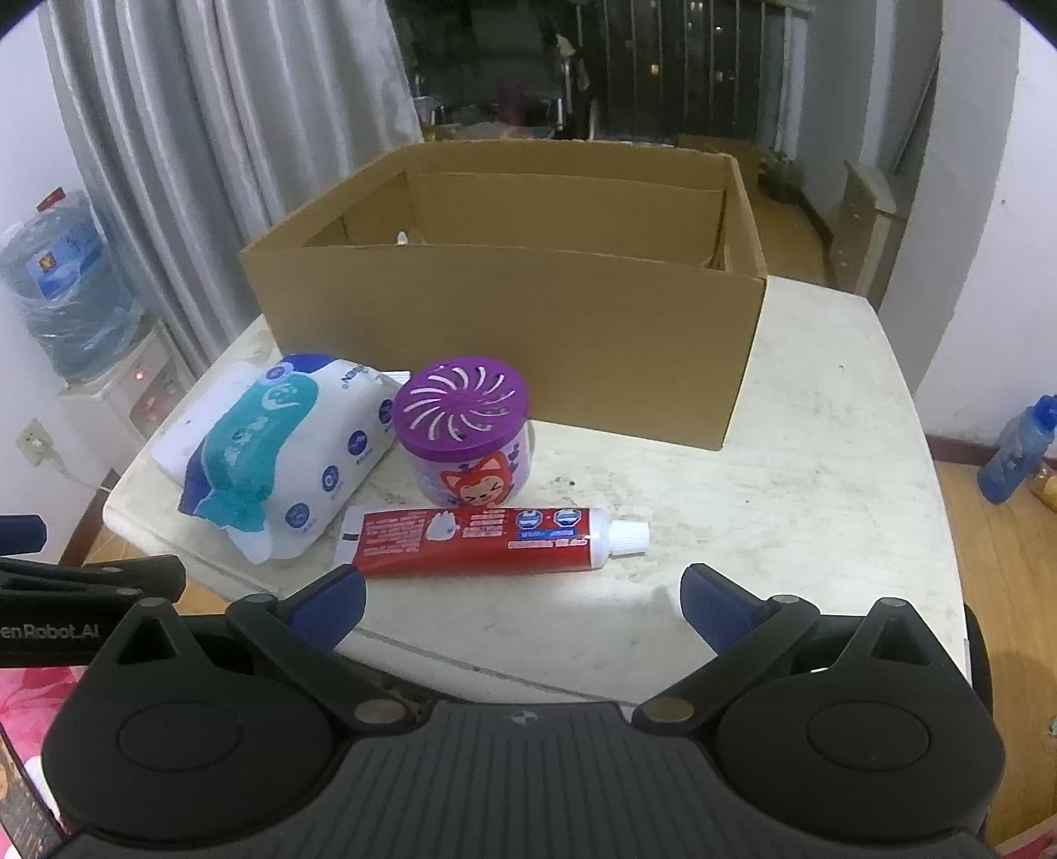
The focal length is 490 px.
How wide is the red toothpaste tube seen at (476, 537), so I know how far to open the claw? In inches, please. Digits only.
1.2

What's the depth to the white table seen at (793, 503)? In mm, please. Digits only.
242

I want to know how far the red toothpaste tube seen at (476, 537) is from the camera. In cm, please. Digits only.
21.8

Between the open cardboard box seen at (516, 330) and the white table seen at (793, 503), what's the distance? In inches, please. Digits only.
7.0

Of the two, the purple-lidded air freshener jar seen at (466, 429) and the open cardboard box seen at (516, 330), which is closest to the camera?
purple-lidded air freshener jar

